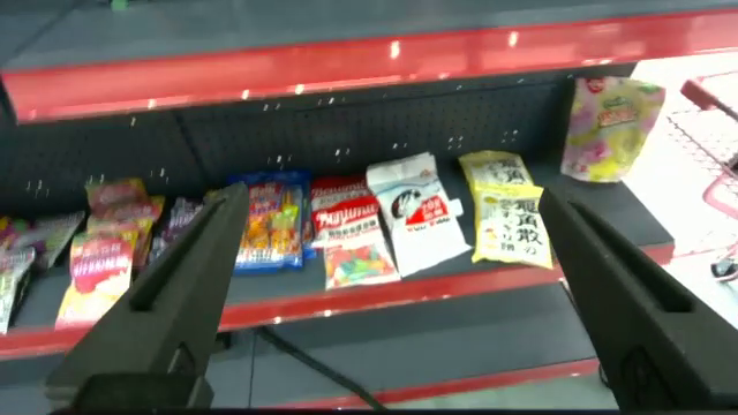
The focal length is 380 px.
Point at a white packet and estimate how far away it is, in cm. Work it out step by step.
Pixel: (404, 182)
Edge pixels: (386, 221), (448, 199)
Size in pixels = sqrt((448 - 386)^2 + (221 - 199)^2) = 66 px
True size ≈ 12.3 cm
Depth = focal length * true size / size in pixels = 380 * 12.3 / 66 = 70.8 cm
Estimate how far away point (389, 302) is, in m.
0.649
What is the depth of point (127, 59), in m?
0.318
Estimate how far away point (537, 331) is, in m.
0.987
